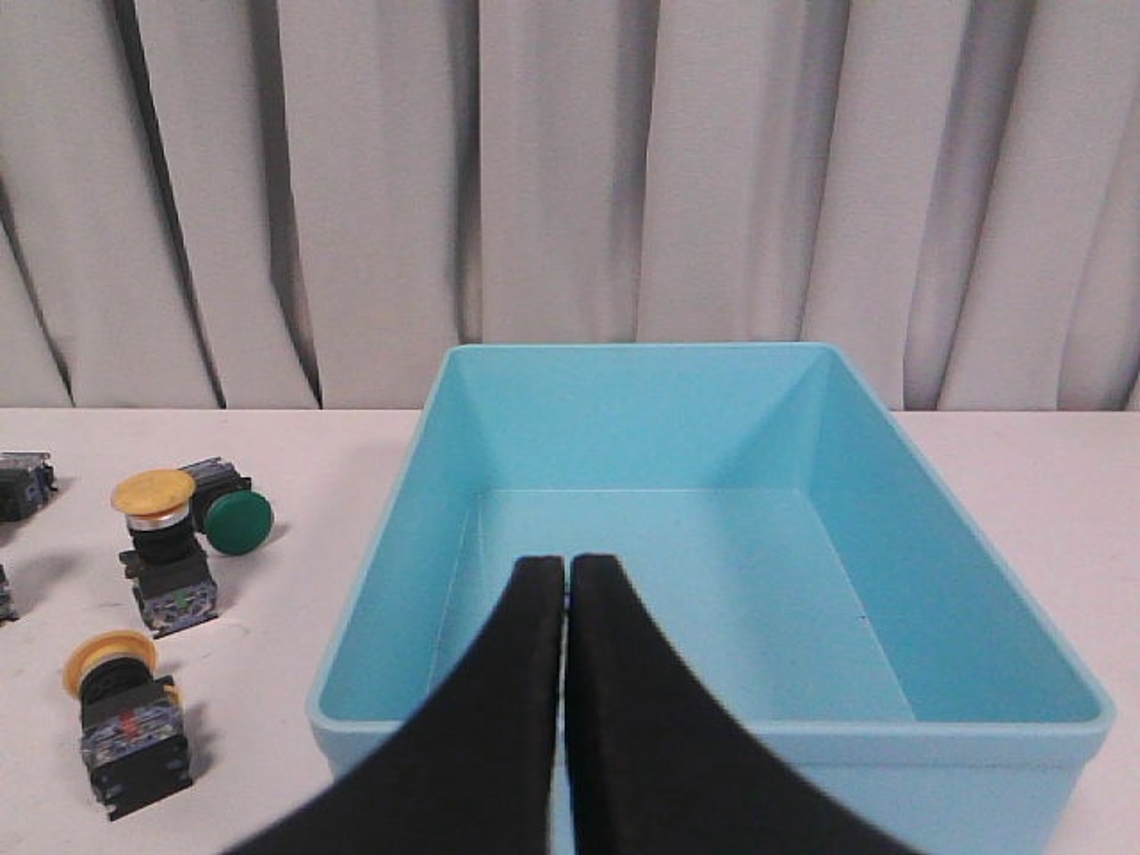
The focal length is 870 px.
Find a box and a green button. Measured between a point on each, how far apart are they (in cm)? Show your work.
Box: pixel (793, 544), depth: about 51.8 cm
Green button: pixel (239, 521), depth: about 51.0 cm
Difference in the image plane: about 32.3 cm
Depth difference = 51.8 - 51.0 = 0.8 cm
Total distance = sqrt(difference in the image plane^2 + depth difference^2) = sqrt(32.3^2 + 0.8^2) = 32.3 cm
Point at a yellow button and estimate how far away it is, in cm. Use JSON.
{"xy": [155, 490], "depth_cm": 43.0}
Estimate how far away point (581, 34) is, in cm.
55.8
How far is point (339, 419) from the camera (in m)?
0.675
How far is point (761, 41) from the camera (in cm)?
54.2
